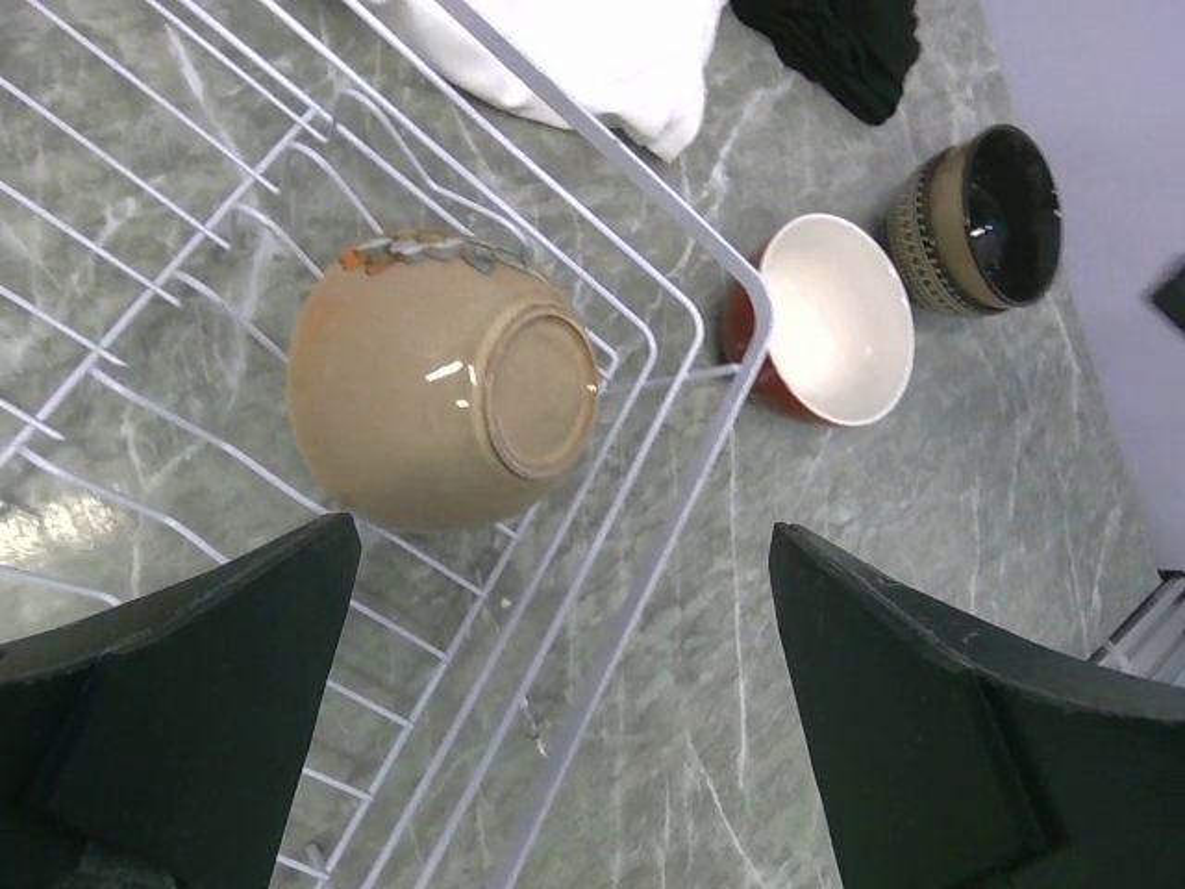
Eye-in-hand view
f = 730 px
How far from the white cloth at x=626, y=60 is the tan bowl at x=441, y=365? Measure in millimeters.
241 millimeters
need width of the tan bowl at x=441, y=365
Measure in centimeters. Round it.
10 centimeters
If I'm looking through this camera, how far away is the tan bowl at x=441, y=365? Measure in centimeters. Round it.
22 centimeters
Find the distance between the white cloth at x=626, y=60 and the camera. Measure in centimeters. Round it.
37 centimeters
